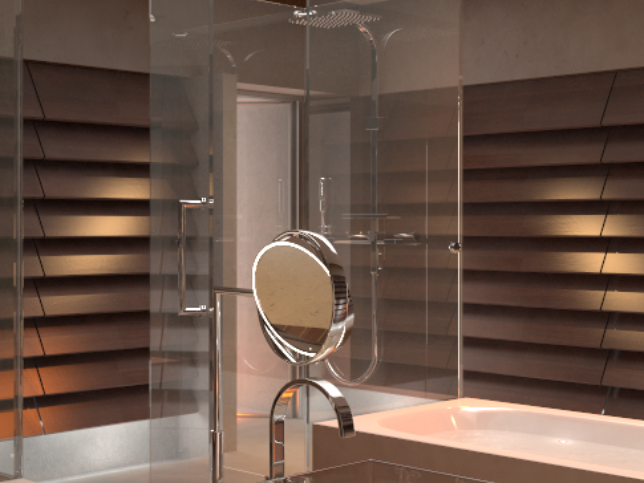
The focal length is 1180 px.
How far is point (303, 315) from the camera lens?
161 cm

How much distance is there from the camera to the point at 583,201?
6.28m

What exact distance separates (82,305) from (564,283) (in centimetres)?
253

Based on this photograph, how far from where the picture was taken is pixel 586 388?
6.27 metres

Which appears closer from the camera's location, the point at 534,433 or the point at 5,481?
the point at 5,481

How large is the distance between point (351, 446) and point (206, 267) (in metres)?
0.79

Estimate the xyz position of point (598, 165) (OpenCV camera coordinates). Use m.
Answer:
(1.44, -0.40, 6.22)

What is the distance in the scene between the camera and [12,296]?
2.71 metres

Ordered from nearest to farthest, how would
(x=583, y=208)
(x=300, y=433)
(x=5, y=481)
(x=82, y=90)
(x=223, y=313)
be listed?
(x=5, y=481)
(x=223, y=313)
(x=300, y=433)
(x=82, y=90)
(x=583, y=208)

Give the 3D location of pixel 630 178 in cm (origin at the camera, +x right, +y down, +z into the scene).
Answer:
(155, -32, 605)

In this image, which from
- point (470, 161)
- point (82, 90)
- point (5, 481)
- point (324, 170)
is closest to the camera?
point (5, 481)

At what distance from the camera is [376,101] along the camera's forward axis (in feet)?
14.5

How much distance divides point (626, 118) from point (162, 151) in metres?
2.60

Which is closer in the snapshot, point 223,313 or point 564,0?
point 223,313

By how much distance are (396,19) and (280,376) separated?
1735 millimetres

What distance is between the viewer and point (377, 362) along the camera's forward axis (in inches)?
175

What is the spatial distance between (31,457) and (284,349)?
14.5ft

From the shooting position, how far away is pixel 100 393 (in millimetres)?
5927

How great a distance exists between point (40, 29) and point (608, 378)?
11.0ft

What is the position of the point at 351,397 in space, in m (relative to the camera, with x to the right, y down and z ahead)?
(0.11, 0.57, 4.35)

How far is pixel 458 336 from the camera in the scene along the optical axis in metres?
4.82

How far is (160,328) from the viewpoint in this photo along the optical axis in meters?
4.62
